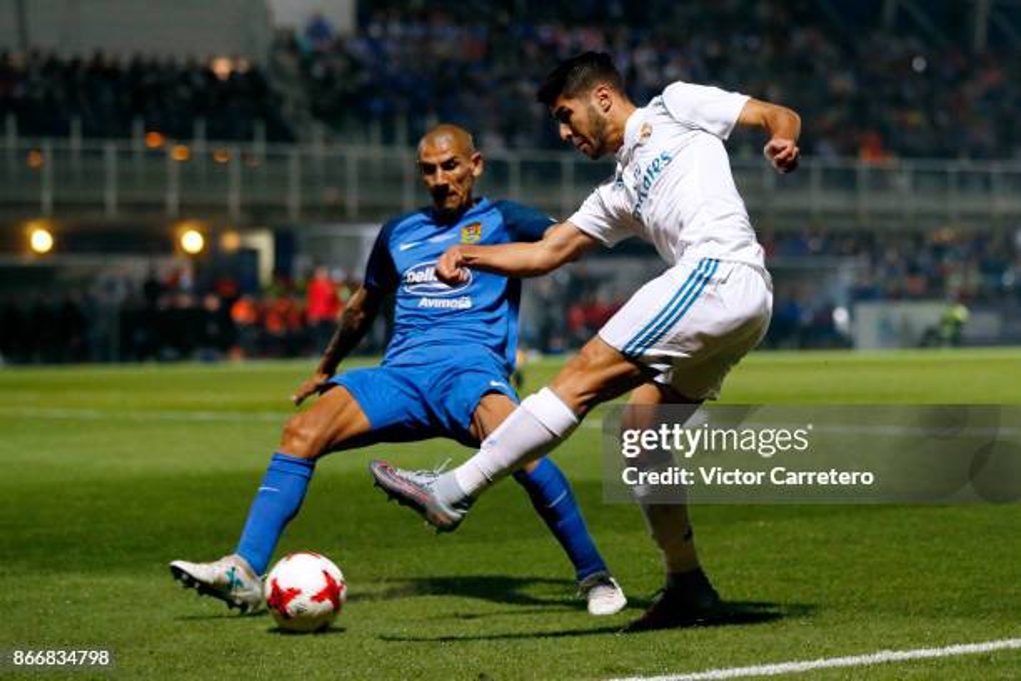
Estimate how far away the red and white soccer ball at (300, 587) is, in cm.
667.2
